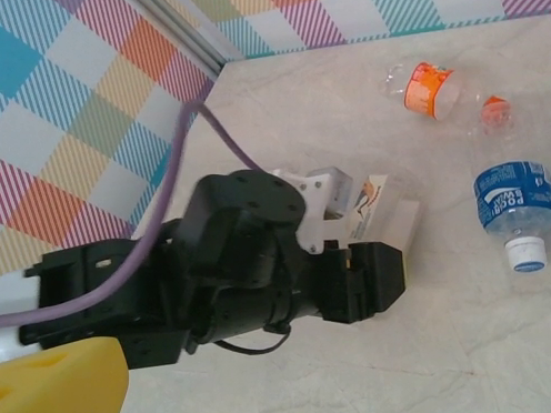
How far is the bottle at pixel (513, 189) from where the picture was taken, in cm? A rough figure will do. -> That's 37 centimetres.
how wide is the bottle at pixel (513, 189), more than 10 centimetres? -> nope
